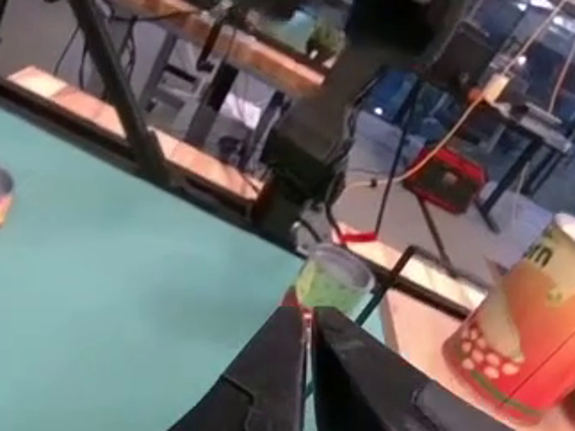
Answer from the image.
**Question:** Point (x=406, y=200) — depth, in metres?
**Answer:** Depth: 4.028m.

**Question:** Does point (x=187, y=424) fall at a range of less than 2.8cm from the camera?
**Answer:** no

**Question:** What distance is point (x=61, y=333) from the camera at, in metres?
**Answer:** Its depth is about 0.402m.

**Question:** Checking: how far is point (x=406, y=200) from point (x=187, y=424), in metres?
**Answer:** 4.051m or so.

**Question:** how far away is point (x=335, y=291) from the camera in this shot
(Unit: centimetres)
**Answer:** Point (x=335, y=291) sits about 49.7cm away.

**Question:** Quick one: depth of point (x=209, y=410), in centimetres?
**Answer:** I'd say 6.6cm.

